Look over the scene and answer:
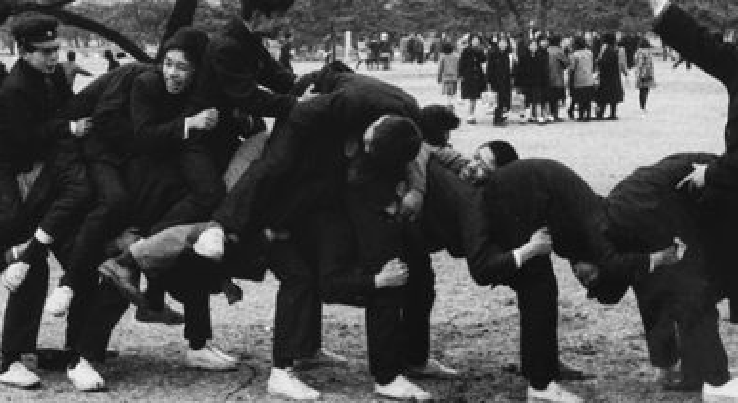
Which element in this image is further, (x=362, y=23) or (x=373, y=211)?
(x=362, y=23)

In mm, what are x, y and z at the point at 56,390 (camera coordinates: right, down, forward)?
(-1385, 839, 6526)

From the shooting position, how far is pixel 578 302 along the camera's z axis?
873 centimetres

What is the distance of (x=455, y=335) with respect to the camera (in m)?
7.84

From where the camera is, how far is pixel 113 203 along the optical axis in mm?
6428

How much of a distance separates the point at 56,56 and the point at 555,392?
106 inches

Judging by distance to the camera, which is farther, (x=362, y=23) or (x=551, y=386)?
(x=362, y=23)

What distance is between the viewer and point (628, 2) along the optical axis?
54398mm

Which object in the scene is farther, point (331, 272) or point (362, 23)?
point (362, 23)

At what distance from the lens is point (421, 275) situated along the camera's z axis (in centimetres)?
667

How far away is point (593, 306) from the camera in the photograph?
855 centimetres

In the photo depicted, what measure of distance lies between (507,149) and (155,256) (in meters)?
1.59

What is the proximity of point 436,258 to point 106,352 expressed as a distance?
4.20 m

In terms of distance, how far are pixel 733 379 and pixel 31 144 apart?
10.6ft

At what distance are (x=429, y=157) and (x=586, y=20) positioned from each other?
47.8 m

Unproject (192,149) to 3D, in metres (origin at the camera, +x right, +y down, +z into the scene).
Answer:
(-0.78, -0.23, 6.53)

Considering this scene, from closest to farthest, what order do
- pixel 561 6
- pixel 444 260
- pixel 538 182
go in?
pixel 538 182 < pixel 444 260 < pixel 561 6

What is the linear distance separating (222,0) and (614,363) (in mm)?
42695

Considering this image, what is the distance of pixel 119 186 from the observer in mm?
6491

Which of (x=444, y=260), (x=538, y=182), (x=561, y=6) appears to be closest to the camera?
(x=538, y=182)

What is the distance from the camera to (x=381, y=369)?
6284 millimetres

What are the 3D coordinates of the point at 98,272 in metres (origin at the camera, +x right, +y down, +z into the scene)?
(-1.21, 0.32, 6.61)

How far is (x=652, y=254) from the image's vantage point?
19.5ft
